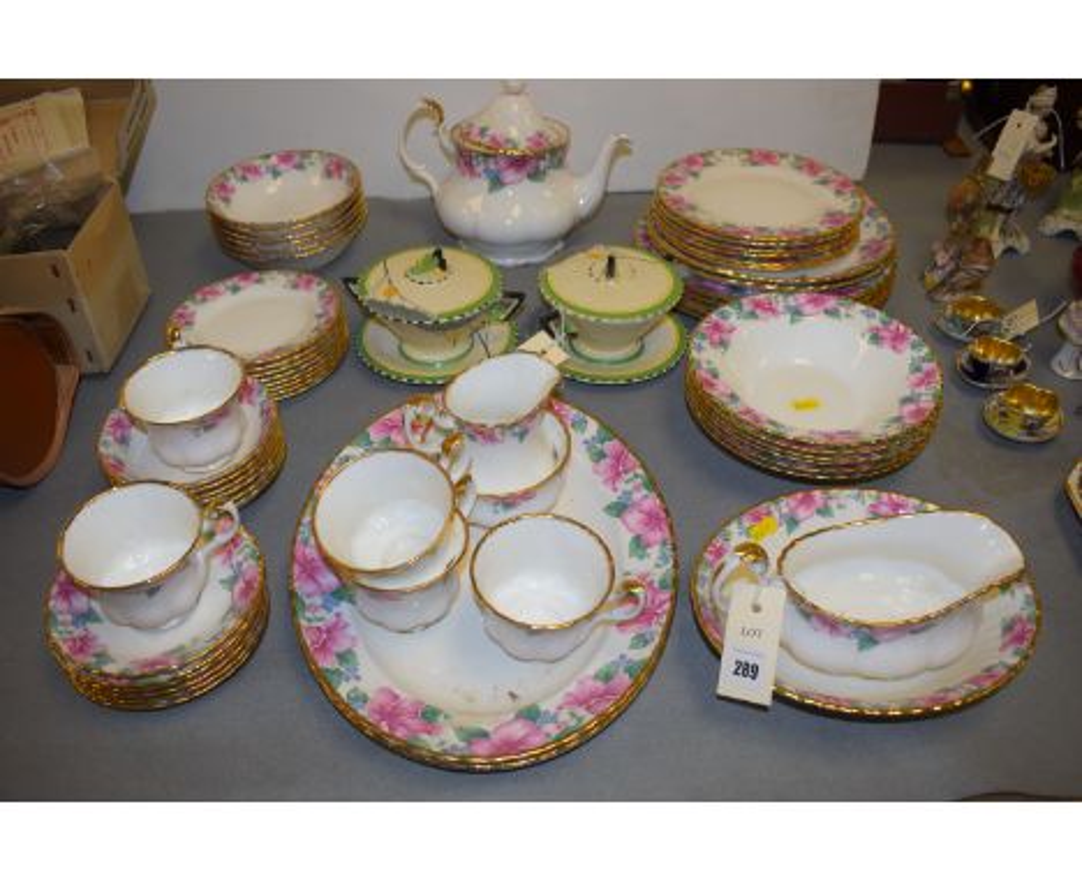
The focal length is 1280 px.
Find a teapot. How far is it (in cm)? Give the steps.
Location: (509, 179)
Endpoints: (403, 128), (593, 213)
Apparent span = sqrt((593 - 403)**2 + (213 - 128)**2) = 208 px
True span ~ 19.7 cm
Distance from the camera = focal length * true span / apparent span = 1280 * 19.7 / 208 = 121.2 cm
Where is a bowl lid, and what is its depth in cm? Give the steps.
Location: (431, 285)
Endpoints: (361, 287), (500, 283)
Apparent span = sqrt((500 - 361)**2 + (287 - 283)**2) = 139 px
True span ~ 12.1 cm
Distance from the camera = focal length * true span / apparent span = 1280 * 12.1 / 139 = 111.4 cm
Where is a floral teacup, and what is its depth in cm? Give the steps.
Location: (144, 553)
Endpoints: (61, 565), (232, 537)
Apparent span = sqrt((232 - 61)**2 + (565 - 537)**2) = 173 px
True span ~ 12.5 cm
Distance from the camera = focal length * true span / apparent span = 1280 * 12.5 / 173 = 92.5 cm
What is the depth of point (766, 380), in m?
1.09
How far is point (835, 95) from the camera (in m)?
1.38
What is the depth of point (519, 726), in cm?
84.5
